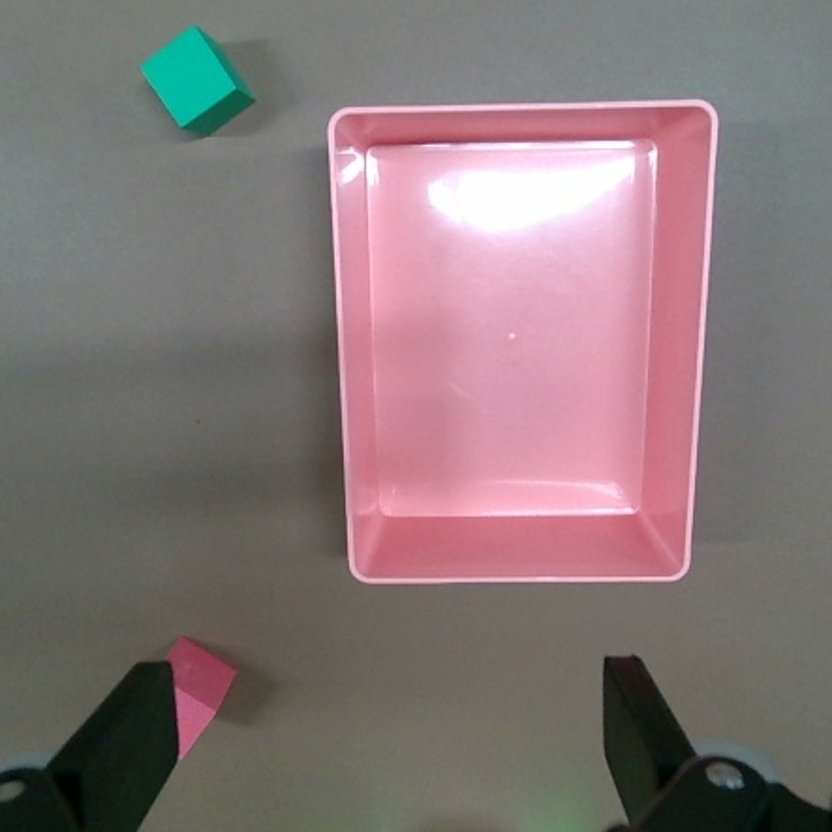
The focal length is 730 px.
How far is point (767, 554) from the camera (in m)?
0.614
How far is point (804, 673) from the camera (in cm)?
63.9
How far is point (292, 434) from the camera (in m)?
0.603
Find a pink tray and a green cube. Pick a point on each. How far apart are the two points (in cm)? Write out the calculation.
Pink tray: at (523, 245), depth ~ 56.0 cm
Green cube: at (190, 72), depth ~ 49.2 cm
Gap in the image plane ~ 25.6 cm
Depth gap = 56.0 - 49.2 = 6.8 cm
Total distance = sqrt(gap in the image plane**2 + depth gap**2) = sqrt(25.6**2 + 6.8**2) = 26.5 cm
